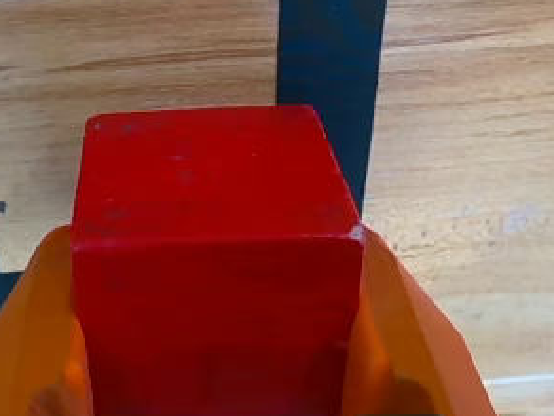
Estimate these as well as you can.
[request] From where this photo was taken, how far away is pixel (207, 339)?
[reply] 0.111 metres
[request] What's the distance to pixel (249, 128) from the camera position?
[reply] 0.125 metres
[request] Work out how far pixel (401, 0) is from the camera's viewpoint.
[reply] 0.143 metres
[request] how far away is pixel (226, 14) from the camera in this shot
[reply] 0.138 metres
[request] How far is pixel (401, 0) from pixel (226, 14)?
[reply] 0.032 metres
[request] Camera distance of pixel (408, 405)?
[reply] 0.104 metres
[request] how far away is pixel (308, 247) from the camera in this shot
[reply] 0.104 metres
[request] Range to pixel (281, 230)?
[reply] 0.104 metres
